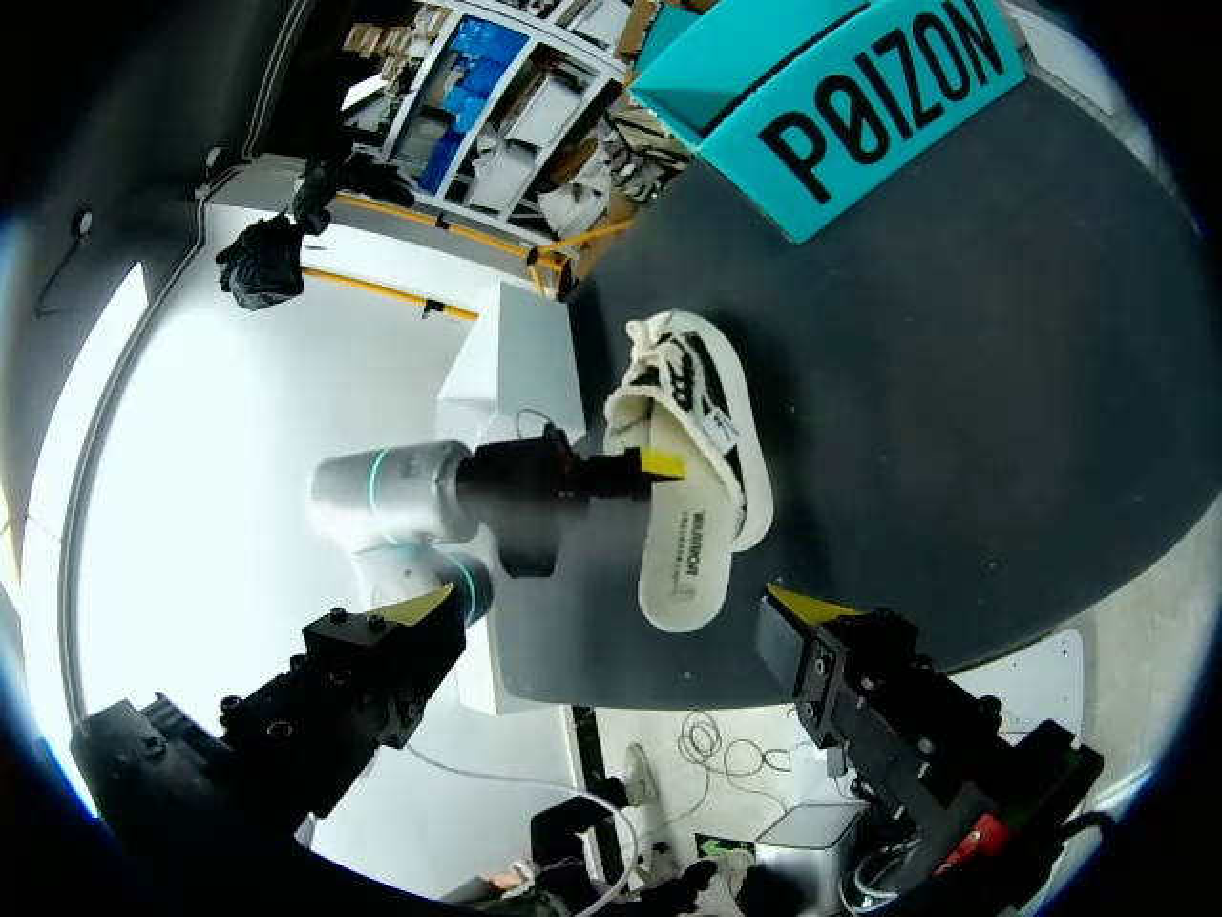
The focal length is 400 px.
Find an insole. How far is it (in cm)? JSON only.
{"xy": [684, 564], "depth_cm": 28.2}
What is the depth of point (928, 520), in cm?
21.3
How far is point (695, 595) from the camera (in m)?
0.265
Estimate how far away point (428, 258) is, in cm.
189.4
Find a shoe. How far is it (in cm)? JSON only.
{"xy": [638, 778], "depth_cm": 128.7}
